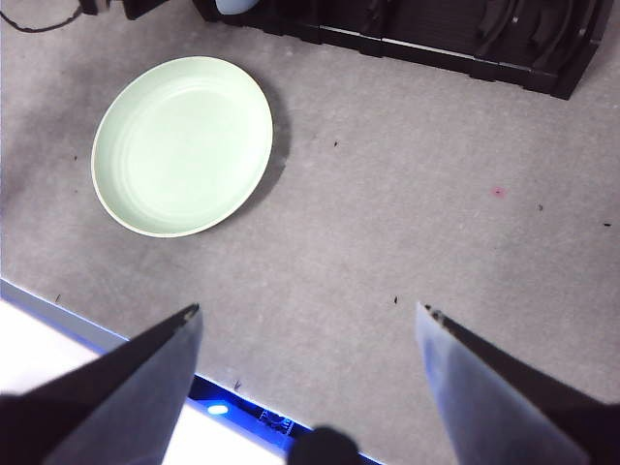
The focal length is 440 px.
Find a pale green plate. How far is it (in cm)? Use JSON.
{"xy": [181, 147], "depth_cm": 47.2}
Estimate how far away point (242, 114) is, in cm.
46.5
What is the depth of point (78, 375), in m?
0.09
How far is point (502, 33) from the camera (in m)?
0.40
